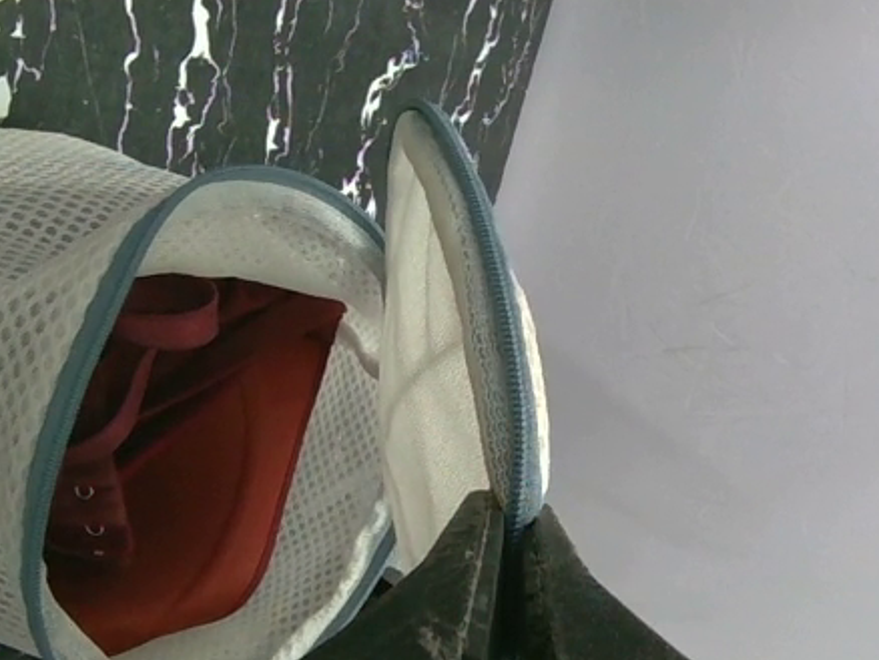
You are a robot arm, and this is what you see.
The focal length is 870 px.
Operator: Moving forward 0.06 meters along where it's aimed, does the hand stay short of the red bra? True or false?
Robot: true
Operator: How far is it, along the gripper's heading, from the fingertips to the bag at (133,398) (metres)?
Robot: 0.089 meters
Operator: lateral offset of the red bra from the gripper fingers (metres)?
Robot: 0.101 meters to the left
Operator: Which way should I jog the tool to line it up with the bag at (133,398), left or right?
Robot: left
